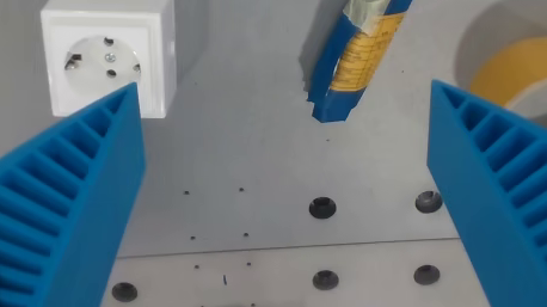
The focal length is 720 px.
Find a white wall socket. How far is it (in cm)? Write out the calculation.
Location: (108, 32)
Endpoints: (44, 49), (174, 51)
Apparent size = √((174 - 44)² + (51 - 49)²) = 130 px
Actual size ≈ 6.9 cm
Distance from the camera = focal length × actual size / apparent size = 720 × 6.9 / 130 = 38.2 cm
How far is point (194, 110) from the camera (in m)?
0.45
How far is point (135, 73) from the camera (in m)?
0.39
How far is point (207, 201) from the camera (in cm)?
47.9
